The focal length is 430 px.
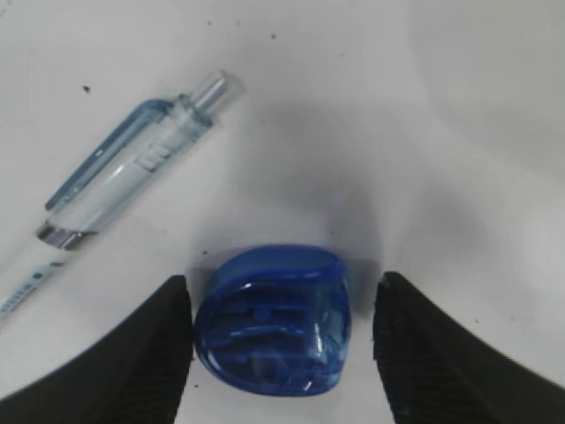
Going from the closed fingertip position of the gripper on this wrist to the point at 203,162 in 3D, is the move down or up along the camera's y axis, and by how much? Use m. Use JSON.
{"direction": "up", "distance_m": 0.034}

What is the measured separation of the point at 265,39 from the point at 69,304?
0.306 feet

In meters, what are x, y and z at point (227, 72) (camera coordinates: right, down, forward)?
(-0.014, -0.031, 0.110)

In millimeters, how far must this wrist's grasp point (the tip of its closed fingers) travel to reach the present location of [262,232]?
16

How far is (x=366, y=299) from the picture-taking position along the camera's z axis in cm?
12.7

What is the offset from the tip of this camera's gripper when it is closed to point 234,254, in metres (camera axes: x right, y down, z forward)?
(-0.013, -0.008, 0.002)

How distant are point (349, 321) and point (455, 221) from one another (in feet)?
0.132

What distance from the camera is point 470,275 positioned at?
0.409ft

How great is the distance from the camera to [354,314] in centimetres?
12.8

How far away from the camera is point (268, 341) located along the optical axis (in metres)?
0.112

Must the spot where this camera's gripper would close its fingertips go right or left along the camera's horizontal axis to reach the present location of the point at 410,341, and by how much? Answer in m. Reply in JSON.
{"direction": "right", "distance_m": 0.028}

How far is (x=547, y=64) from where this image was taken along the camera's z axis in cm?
10.9

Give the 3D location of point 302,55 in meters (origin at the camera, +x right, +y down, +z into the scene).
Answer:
(0.005, -0.035, 0.109)

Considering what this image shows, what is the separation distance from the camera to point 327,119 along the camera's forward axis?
0.371ft

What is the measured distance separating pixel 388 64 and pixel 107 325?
10.8 cm

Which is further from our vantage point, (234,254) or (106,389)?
(234,254)

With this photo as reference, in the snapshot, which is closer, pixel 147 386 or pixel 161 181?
pixel 147 386

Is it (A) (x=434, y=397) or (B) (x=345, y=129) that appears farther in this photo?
(B) (x=345, y=129)

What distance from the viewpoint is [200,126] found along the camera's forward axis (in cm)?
11.0

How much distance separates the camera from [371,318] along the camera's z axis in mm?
128

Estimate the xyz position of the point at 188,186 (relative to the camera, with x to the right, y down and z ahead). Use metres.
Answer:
(-0.026, -0.002, 0.118)

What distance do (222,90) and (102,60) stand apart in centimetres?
3.0

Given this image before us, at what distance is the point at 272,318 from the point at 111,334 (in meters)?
0.039

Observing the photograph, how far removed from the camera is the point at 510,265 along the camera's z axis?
124mm

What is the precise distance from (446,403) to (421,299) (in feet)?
0.097
